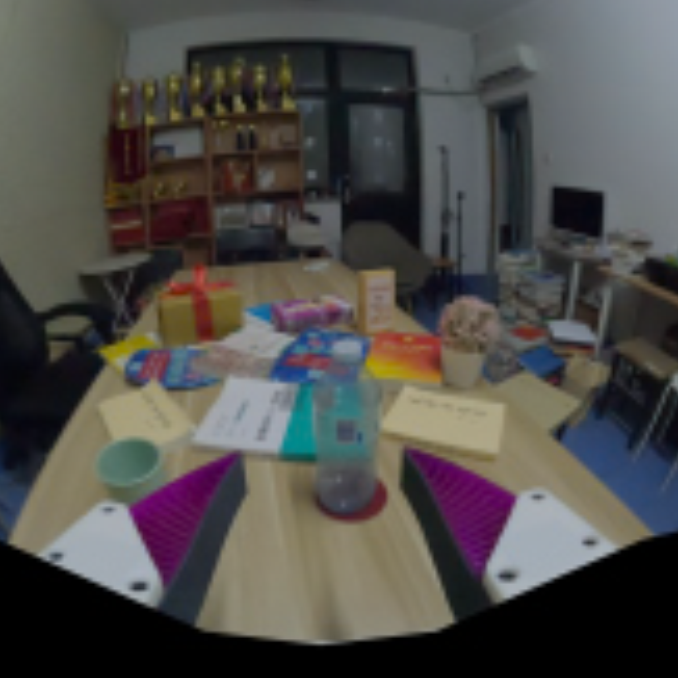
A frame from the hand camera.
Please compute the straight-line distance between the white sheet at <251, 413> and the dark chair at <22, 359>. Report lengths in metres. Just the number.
1.33
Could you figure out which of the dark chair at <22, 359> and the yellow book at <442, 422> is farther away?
dark chair
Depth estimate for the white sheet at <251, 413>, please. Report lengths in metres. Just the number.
0.58
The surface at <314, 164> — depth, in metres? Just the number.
3.36
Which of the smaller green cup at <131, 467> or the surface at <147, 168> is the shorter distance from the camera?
smaller green cup at <131, 467>
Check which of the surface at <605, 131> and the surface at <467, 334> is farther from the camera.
surface at <605, 131>
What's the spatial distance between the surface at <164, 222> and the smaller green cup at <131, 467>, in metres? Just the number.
3.19
